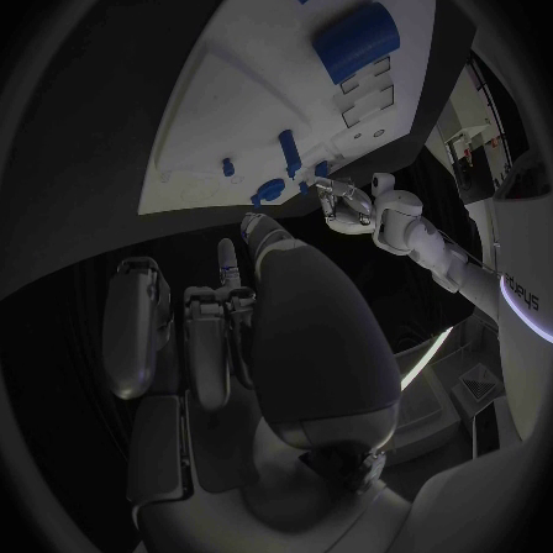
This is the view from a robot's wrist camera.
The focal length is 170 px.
[request] I'd like the distance from the camera to the spot at (267, 108). Tell me briefly.
[reply] The spot at (267, 108) sits 12.2 cm from the camera.
[request] The spot at (178, 161) is how far from the spot at (140, 206)? Use a full sentence.
[reply] A string stretched from the spot at (140, 206) to the spot at (178, 161) would measure 11.3 cm.
[request] Which one is more distant from the lens: the spot at (169, 205) or the spot at (140, 206)? Use a full sentence.
[reply] Out of the spot at (169, 205) and the spot at (140, 206), the one further from the camera is the spot at (169, 205).
[request] Kindly provide the distance between the spot at (267, 108) and the spot at (169, 205). Use a full sentence.
[reply] As the crow flies, the spot at (267, 108) to the spot at (169, 205) is 19.5 cm.
[request] Where along the depth axis is the spot at (188, 164), counting from the camera? Use a full sentence.
[reply] In this image, the depth of the spot at (188, 164) is roughly 14.4 cm.
[request] Depth of the spot at (128, 237) from the viewer? Answer in a sentence.
[reply] The distance from the camera to the spot at (128, 237) comes out to 23.8 cm.
[request] camera distance: the spot at (178, 161) less than the spot at (335, 137)? Answer yes or no.
[reply] yes
